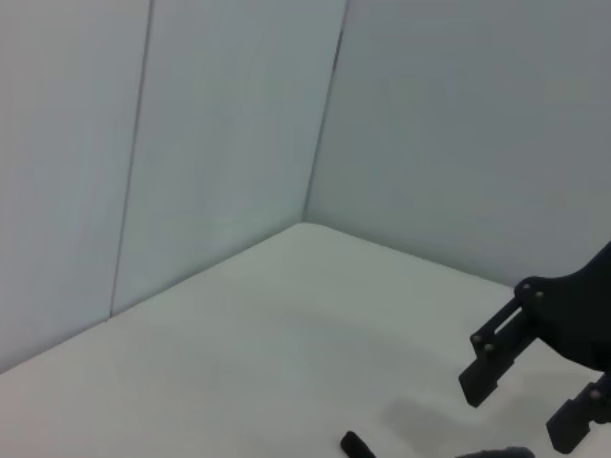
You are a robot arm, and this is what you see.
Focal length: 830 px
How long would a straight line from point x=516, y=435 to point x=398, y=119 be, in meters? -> 0.415 m
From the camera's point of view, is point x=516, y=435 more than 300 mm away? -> yes
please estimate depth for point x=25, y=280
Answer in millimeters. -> 566 mm
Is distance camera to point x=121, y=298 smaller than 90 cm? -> yes
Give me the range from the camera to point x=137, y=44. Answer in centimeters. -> 59.9 cm
